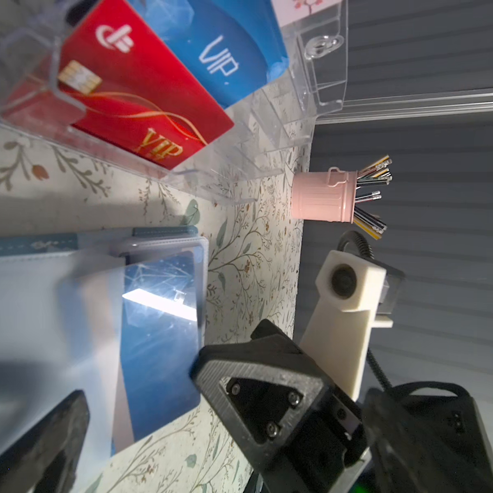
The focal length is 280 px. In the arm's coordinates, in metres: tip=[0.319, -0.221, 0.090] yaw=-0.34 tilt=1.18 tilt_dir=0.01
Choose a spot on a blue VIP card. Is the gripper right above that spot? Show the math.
Blue VIP card: pixel (222, 36)
Spot straight below the gripper: (94, 367)
Offset right in the image ≈ 0.029 m
Offset up in the image ≈ 0.125 m
Image right, in the arm's axes = (cos(yaw), sin(yaw)) = (cos(-0.34), sin(-0.34)) = (0.943, -0.333)
Image up, in the arm's axes = (-sin(yaw), cos(yaw)) = (0.333, 0.943)
Move = offset right · image right + offset up · image up = 0.029 · (0.943, -0.333) + 0.125 · (0.333, 0.943) = (0.069, 0.108) m
Target = tip + move = (0.319, -0.221) + (0.069, 0.108) = (0.388, -0.113) m
Length of the move = √(0.069² + 0.108²) = 0.128 m
Lined up (within 0.02 m)? 0.128 ≥ 0.02, so no
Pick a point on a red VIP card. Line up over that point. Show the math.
Red VIP card: pixel (154, 111)
Spot straight below the gripper: (94, 367)
Offset right in the image ≈ 0.021 m
Offset up in the image ≈ 0.100 m
Image right, in the arm's axes = (cos(yaw), sin(yaw)) = (cos(-0.34), sin(-0.34)) = (0.943, -0.333)
Image up, in the arm's axes = (-sin(yaw), cos(yaw)) = (0.333, 0.943)
Move = offset right · image right + offset up · image up = 0.021 · (0.943, -0.333) + 0.100 · (0.333, 0.943) = (0.053, 0.087) m
Target = tip + move = (0.319, -0.221) + (0.053, 0.087) = (0.372, -0.134) m
Length of the move = √(0.053² + 0.087²) = 0.102 m
Lined up to begin with (within 0.02 m)? 0.102 ≥ 0.02, so no
